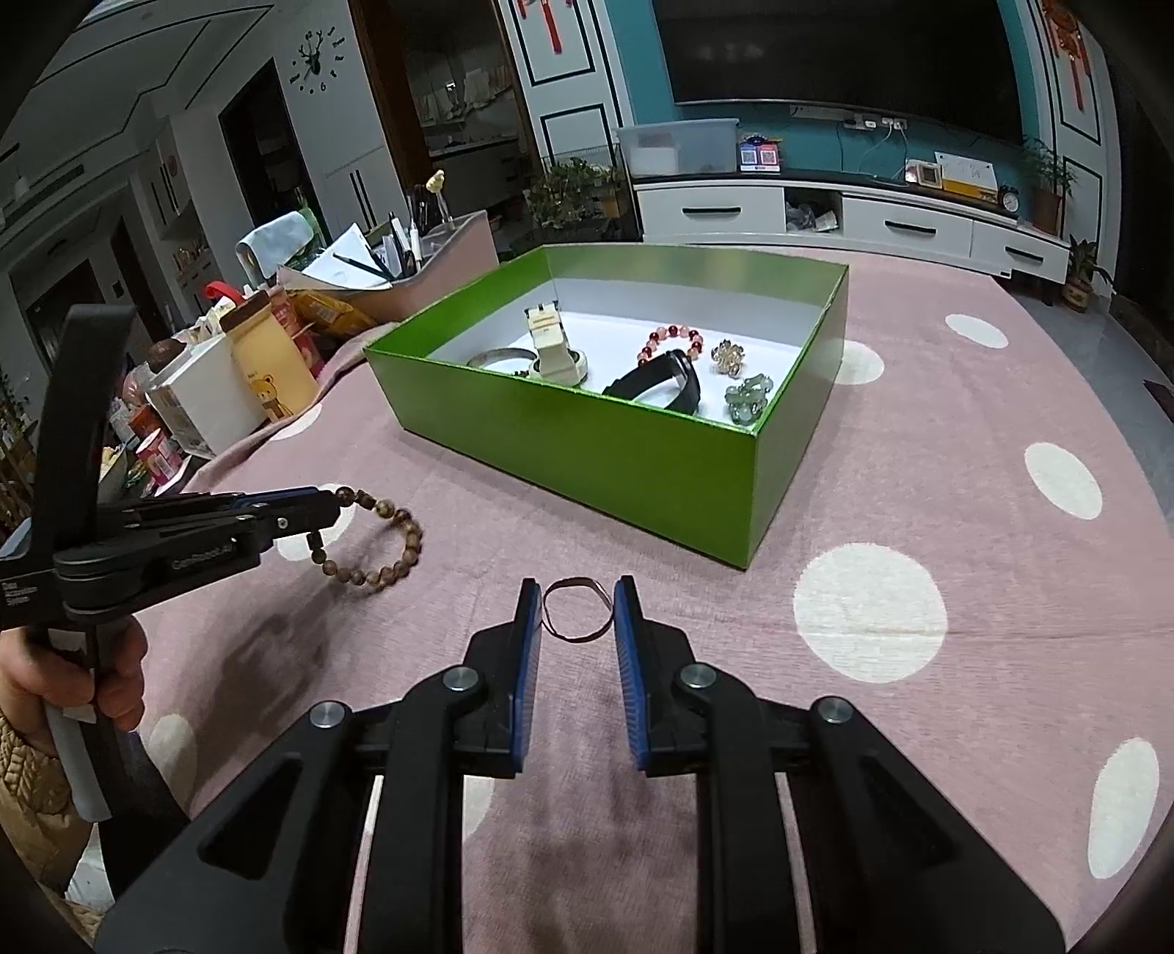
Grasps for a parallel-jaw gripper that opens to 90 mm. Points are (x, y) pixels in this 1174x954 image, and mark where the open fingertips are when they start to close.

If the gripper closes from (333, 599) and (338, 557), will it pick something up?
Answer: Yes

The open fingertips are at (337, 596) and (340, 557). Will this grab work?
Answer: Yes

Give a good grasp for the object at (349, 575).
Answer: [[324, 594], [361, 567]]

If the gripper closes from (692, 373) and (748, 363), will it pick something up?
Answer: No

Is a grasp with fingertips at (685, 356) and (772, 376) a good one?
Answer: Yes

